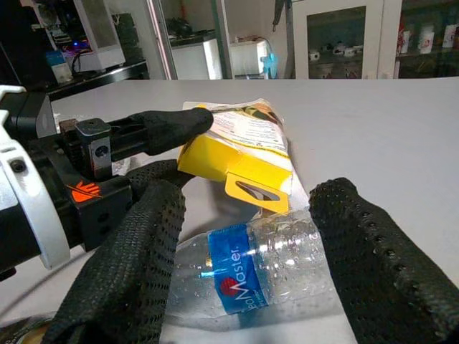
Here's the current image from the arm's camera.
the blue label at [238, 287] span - 0.048m
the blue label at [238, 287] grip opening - 0.024m
